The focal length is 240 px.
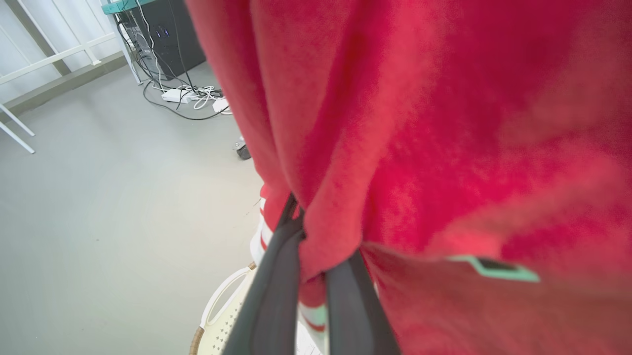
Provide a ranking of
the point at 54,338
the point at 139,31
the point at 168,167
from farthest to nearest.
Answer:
1. the point at 139,31
2. the point at 168,167
3. the point at 54,338

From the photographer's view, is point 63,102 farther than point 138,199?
Yes

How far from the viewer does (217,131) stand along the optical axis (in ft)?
3.627

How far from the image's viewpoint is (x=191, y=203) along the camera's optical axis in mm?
802

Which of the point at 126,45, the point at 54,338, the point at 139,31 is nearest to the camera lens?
the point at 54,338

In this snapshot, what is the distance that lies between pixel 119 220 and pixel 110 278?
22.3 centimetres

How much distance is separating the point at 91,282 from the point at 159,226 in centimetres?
21.7

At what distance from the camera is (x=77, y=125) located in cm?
137.3

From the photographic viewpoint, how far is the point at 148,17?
138.4 cm

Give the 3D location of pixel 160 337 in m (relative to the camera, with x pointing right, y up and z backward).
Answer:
(-0.339, -0.361, -0.516)

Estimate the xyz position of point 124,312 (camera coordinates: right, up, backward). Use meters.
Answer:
(-0.461, -0.336, -0.565)

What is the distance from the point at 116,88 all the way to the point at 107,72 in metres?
0.528

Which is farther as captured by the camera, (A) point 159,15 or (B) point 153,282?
(A) point 159,15

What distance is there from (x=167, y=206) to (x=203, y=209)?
13.7 centimetres

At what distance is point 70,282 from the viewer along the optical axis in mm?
638

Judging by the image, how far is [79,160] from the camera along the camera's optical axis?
109.0 centimetres

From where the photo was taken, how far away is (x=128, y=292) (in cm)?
60.1

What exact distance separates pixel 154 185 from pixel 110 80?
163.3 centimetres

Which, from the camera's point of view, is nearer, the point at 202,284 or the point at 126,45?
the point at 202,284

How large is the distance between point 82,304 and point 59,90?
2.055 metres

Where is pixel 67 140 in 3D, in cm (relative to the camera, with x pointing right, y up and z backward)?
(-134.4, 19.4, -125.8)

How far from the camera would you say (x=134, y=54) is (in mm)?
1609

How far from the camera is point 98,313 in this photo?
570mm
